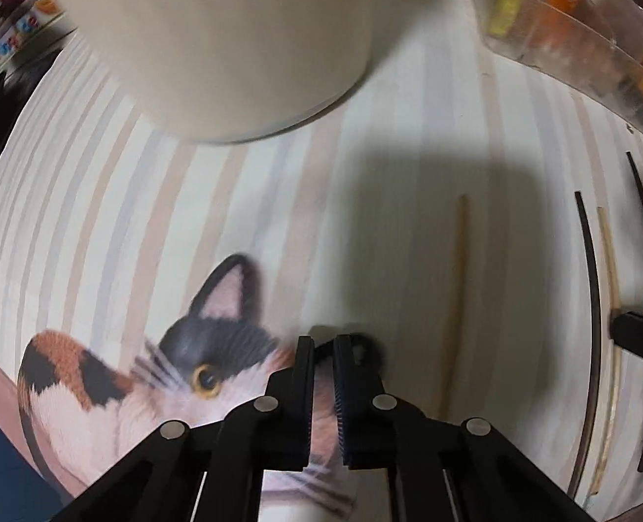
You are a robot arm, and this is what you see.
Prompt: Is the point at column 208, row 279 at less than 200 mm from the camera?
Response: yep

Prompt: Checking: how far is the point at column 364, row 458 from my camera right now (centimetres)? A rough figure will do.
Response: 6 cm

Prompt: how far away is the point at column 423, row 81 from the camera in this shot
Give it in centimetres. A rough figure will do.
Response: 17 cm

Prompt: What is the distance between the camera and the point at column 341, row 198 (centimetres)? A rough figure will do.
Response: 16 cm

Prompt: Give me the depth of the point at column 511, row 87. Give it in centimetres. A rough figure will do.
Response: 17 cm

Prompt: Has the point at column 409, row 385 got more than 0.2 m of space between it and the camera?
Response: nope

